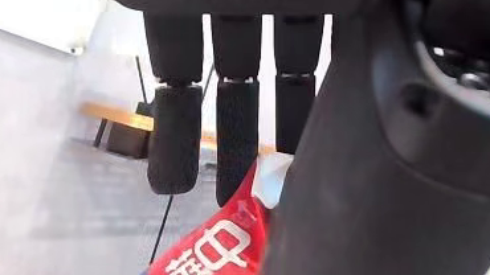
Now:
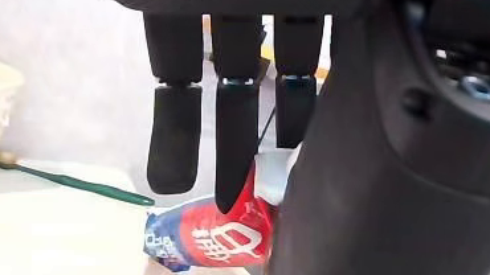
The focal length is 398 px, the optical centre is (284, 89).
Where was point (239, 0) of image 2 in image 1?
on the gripper
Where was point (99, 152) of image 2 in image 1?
moved
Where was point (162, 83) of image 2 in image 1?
on the gripper
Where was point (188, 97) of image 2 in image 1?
on the gripper
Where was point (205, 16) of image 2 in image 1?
on the gripper
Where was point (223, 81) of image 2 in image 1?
on the gripper
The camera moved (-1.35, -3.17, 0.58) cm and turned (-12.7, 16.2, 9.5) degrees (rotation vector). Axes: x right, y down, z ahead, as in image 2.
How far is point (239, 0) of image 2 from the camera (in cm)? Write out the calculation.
In image 1: it moves with the camera, so can't triangulate
Depth: about 6.2 cm
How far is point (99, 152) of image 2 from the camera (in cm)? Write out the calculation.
In image 1: it moved, so can't triangulate
Depth: about 5.5 cm
